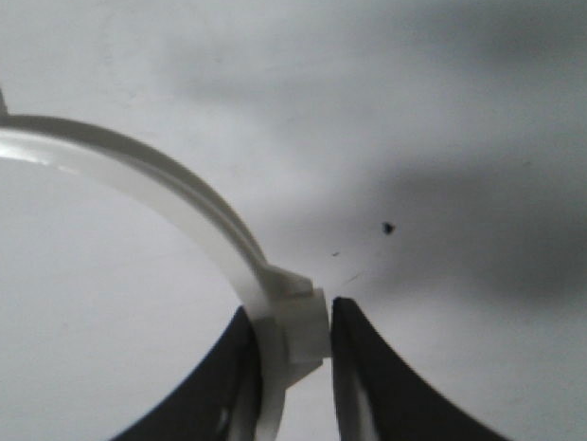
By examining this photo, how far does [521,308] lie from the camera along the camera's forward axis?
203mm

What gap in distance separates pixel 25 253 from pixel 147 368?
78 millimetres

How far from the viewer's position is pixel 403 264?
202 mm

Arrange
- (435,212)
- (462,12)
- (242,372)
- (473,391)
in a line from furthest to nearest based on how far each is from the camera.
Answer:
(473,391)
(435,212)
(462,12)
(242,372)

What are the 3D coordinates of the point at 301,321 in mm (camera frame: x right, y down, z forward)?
(2, 23, 108)

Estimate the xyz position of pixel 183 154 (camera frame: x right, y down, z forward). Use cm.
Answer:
(-4.7, -2.8, 19.6)

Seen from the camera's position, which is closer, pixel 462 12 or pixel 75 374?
pixel 462 12

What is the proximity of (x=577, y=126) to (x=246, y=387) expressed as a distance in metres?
0.168

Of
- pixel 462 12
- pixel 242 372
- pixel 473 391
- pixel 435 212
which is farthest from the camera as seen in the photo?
pixel 473 391

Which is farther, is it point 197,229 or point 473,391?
point 473,391

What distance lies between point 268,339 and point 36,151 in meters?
0.063

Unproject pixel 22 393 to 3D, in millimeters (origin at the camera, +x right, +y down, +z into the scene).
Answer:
(-136, 87, 238)

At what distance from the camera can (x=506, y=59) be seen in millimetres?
176

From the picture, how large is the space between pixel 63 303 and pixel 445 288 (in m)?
0.175

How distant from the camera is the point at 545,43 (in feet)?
0.568

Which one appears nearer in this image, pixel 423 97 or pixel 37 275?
pixel 423 97

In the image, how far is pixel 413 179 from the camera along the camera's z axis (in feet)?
0.627

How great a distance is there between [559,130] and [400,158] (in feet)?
0.199

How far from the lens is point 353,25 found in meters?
0.176

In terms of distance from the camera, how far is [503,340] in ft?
0.682

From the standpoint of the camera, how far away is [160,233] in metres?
0.207

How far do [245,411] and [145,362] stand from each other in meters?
0.173

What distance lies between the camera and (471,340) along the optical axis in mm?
209
